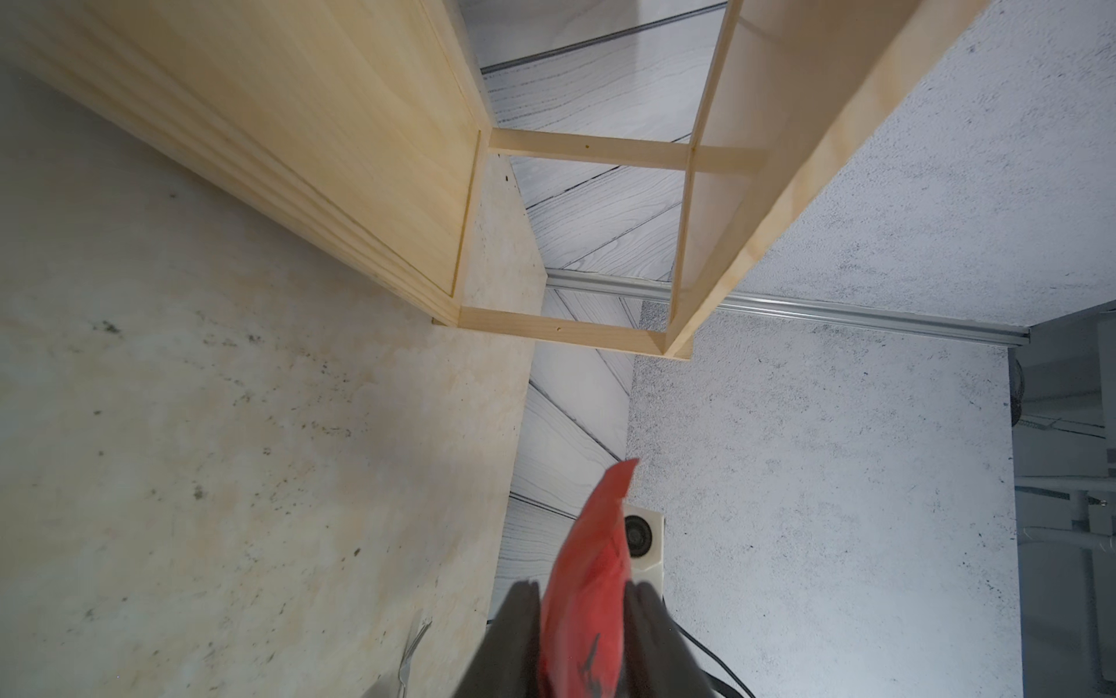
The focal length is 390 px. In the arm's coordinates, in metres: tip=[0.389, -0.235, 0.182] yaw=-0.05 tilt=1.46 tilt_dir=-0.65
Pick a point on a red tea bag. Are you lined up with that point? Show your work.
Red tea bag: at (583, 599)
Where the gripper would land if lowered straight down: left of the picture
Gap right in the picture: about -0.002 m
Gap up in the picture: about 0.017 m
Picture right, in the arm's axes = (cos(yaw), sin(yaw)) = (cos(-0.05), sin(-0.05)) = (0.999, -0.050)
Picture up, in the arm's axes = (-sin(yaw), cos(yaw)) = (0.050, 0.999)
Move = gap right * picture right + gap up * picture up = -0.002 * (0.999, -0.050) + 0.017 * (0.050, 0.999) = (-0.001, 0.017) m
Target = tip + move = (0.389, -0.235) + (-0.001, 0.017) = (0.388, -0.218) m
Length of the move = sqrt((-0.001)^2 + 0.017^2) = 0.017 m
Lined up (within 0.02 m)? 0.017 < 0.02, so yes
